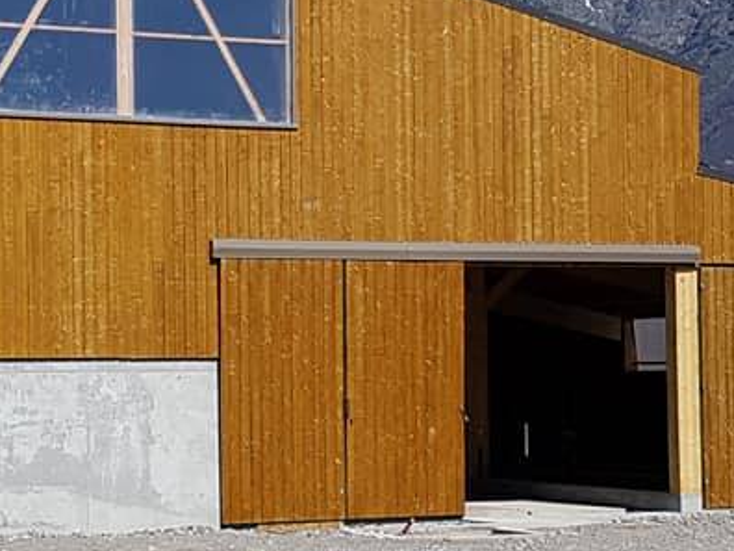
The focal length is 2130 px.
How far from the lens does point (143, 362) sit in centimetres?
2041

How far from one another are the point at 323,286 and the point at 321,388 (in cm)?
102

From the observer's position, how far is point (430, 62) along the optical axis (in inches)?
872

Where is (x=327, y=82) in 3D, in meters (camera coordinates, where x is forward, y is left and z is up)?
(21.53, 0.40, 1.94)

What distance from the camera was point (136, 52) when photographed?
20.6 metres

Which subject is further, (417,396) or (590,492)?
(590,492)

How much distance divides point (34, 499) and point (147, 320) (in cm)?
207

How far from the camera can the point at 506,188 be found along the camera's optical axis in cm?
2248

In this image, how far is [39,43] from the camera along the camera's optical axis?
65.9 ft

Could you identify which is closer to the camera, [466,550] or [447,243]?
[466,550]

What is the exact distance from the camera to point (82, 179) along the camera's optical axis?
66.2 ft

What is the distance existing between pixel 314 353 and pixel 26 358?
9.94 feet

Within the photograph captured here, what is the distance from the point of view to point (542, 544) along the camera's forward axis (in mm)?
19414

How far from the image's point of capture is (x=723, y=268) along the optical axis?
23.7 metres

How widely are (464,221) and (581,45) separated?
2445 millimetres

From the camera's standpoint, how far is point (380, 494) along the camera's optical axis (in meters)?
21.4

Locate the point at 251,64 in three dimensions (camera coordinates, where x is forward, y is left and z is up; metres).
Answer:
(21.16, 1.15, 2.10)

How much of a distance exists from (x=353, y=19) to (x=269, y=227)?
7.77 feet

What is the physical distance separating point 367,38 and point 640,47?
3.45m

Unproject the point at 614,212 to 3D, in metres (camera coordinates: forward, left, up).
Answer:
(23.12, -2.64, 0.68)

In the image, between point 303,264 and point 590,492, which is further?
point 590,492
